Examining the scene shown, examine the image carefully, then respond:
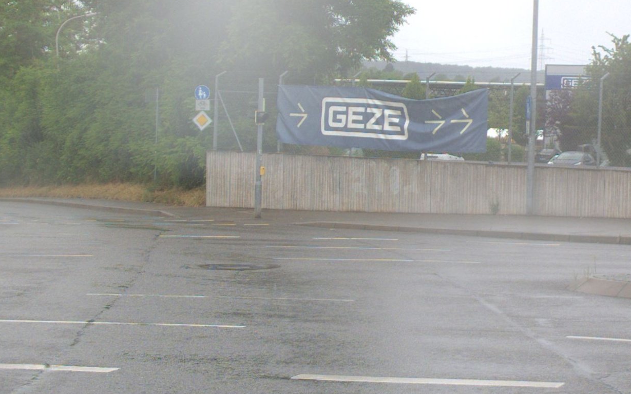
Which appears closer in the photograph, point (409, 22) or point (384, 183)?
point (384, 183)

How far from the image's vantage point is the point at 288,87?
4978cm

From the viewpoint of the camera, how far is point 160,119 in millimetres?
60000

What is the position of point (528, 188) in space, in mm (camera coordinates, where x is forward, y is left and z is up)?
(39801, -4840, 189)

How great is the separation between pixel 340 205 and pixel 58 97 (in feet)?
115

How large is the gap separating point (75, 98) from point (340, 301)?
56826 millimetres

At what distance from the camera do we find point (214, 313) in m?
17.3

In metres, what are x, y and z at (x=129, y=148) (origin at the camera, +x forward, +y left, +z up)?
(65.51, 6.89, 1.81)

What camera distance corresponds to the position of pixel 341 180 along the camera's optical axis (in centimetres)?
4400

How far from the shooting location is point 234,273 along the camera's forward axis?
22205 millimetres

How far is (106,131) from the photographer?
223 feet

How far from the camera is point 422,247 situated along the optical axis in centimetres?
2912

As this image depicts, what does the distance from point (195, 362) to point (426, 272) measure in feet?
33.0

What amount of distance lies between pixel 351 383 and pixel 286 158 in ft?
111

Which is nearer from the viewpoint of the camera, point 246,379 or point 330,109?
point 246,379

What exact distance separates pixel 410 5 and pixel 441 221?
1316 cm

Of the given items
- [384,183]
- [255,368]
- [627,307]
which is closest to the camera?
[255,368]

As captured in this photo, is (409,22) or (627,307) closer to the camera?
(627,307)

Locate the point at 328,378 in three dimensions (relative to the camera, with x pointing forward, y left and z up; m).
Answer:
(11.84, -0.09, -1.21)

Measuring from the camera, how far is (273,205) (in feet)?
136

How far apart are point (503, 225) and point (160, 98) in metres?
27.1

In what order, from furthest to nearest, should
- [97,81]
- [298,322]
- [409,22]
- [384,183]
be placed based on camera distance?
[97,81], [409,22], [384,183], [298,322]

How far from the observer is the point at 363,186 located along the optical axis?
43.4 m
